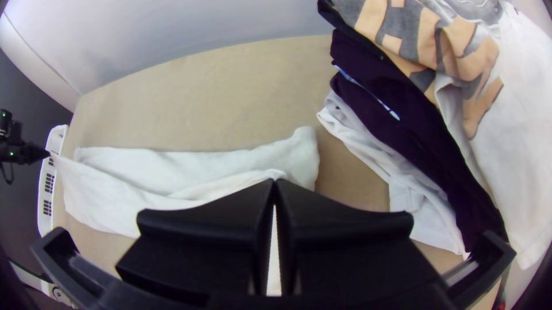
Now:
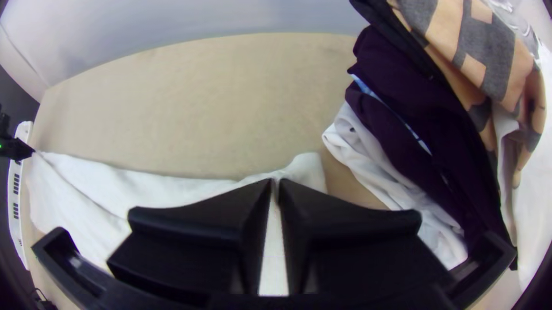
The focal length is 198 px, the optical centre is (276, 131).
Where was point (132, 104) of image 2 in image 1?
[169, 101]
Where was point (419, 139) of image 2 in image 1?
[390, 110]
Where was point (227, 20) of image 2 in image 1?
[245, 28]
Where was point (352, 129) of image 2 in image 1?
[337, 107]
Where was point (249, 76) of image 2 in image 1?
[263, 74]
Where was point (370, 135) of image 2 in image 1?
[350, 110]
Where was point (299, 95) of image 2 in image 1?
[302, 86]
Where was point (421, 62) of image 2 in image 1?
[370, 48]
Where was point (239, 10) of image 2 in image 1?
[254, 19]
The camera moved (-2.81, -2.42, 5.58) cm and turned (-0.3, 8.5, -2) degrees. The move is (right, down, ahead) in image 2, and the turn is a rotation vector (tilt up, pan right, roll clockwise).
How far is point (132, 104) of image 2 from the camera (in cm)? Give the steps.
In image 1: (169, 101)
Lens distortion: too large to triangulate
Depth by eye: about 23.2 cm
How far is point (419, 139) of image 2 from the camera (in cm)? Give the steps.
In image 1: (390, 110)
Lens distortion: too large to triangulate
Depth by eye: about 12.6 cm
